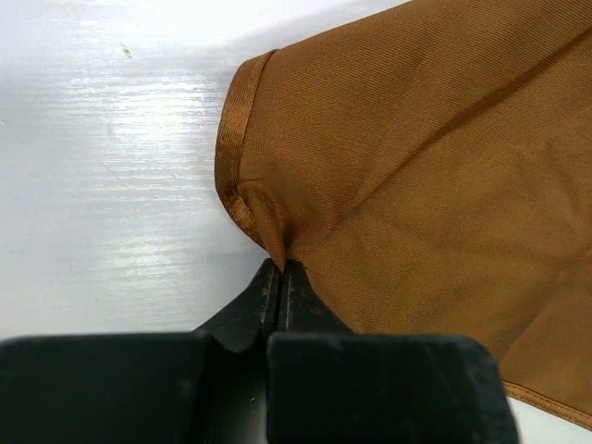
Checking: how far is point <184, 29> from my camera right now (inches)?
approximately 4.8 inches

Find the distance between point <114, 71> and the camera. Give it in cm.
approximately 12.5 centimeters

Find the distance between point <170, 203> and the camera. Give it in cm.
approximately 14.1 centimeters

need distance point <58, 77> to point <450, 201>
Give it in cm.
approximately 15.3 centimeters

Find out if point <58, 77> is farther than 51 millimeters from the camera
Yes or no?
yes

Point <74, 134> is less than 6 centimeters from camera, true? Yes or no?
no

